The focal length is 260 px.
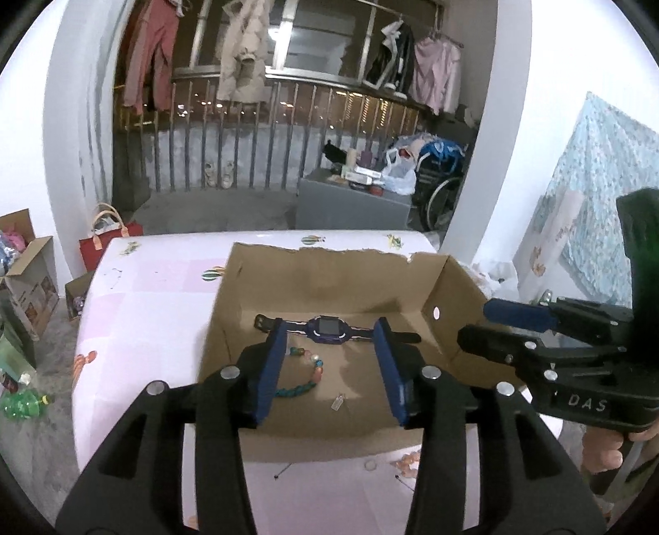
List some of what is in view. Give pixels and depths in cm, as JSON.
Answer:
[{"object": "purple watch", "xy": [328, 329], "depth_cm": 32.5}, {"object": "cardboard box", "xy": [455, 284], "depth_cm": 32.6}, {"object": "counter", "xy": [155, 297], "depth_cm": 33.0}]

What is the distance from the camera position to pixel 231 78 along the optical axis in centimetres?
111.6

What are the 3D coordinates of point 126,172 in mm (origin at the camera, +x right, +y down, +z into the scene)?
(-1787, -823, 1598)

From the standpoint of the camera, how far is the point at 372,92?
6.095ft

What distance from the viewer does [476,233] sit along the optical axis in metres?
1.245

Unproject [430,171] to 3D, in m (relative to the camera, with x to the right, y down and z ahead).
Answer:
(0.691, -0.653, 1.562)

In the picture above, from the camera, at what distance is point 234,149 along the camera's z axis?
1.908 meters

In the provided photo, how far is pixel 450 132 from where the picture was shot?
1782 mm

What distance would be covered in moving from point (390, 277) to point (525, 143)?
4.150 feet

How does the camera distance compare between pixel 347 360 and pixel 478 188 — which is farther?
pixel 478 188

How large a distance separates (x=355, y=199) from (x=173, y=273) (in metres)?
0.930

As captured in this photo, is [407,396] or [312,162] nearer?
[407,396]

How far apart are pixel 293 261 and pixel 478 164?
4.430 ft

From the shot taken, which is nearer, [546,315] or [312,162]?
[546,315]

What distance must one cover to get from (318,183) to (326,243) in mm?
731

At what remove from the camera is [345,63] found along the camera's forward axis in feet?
5.972

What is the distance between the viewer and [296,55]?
1670 mm

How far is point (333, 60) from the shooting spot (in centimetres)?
177.8
